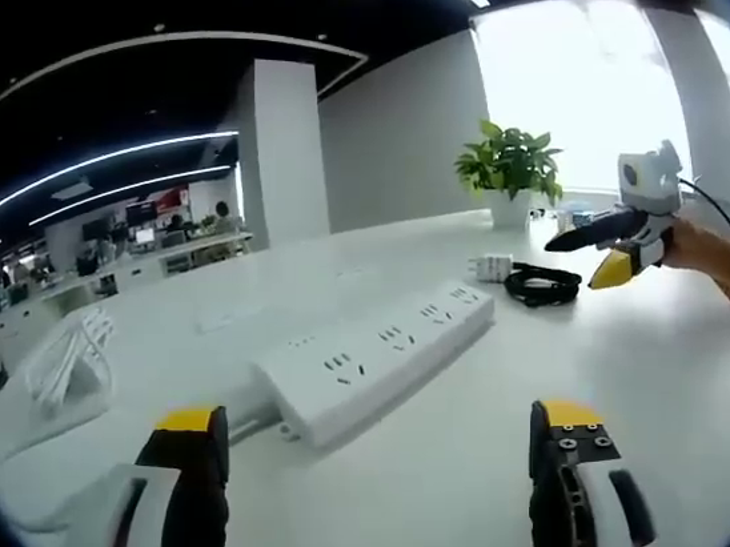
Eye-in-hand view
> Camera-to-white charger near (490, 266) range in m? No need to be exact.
0.4
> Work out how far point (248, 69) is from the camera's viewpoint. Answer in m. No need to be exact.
2.3
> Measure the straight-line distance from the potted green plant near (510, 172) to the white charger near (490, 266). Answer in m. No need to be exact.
0.5
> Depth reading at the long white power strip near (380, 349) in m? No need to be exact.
0.2
